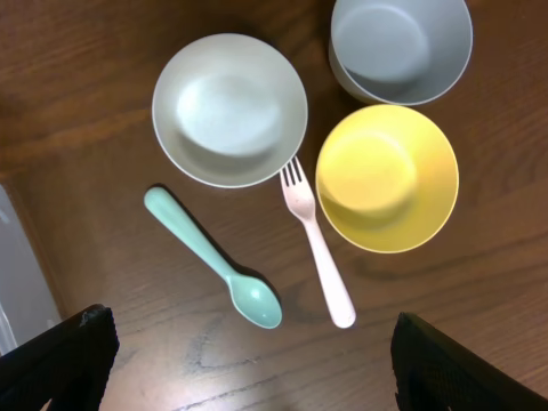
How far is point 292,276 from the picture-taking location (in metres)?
0.335

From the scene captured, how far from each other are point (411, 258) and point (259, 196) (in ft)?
0.500

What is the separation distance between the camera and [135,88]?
0.318 m

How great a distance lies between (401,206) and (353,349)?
138mm

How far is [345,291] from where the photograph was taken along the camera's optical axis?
33.7cm

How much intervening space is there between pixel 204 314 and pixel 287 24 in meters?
0.272

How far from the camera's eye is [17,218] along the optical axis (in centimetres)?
30.3

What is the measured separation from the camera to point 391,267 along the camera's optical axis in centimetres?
34.9

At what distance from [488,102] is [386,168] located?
0.401 feet

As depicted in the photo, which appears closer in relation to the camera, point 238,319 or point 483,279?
point 238,319

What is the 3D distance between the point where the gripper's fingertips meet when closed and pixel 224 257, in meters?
0.235

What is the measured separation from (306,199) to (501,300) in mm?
212

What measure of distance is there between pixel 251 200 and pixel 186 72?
121 mm

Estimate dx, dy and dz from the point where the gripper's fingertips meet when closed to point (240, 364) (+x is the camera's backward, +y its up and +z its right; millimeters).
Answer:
(-233, -107, -24)

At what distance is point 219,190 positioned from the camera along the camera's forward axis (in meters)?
0.327

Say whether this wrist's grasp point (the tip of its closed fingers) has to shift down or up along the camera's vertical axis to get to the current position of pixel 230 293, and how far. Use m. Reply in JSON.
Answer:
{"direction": "down", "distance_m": 0.044}

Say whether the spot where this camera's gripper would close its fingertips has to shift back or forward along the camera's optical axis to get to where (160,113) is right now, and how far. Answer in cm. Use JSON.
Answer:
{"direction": "forward", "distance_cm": 19.2}

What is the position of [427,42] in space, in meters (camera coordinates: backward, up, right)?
(-0.348, 0.150, 0.140)

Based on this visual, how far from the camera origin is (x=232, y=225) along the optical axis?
328 millimetres

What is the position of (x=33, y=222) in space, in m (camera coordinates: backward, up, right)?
(-0.304, -0.014, -0.207)

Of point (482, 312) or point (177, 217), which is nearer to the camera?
point (177, 217)

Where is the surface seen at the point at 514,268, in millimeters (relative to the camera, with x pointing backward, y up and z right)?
(-366, -60, 228)

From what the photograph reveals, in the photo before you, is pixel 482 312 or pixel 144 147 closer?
pixel 144 147

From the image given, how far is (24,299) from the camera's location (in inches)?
10.77

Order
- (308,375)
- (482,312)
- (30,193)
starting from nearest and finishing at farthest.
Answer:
(30,193) → (308,375) → (482,312)

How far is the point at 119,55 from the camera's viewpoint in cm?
31.6

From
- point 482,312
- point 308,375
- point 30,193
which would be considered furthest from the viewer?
point 482,312
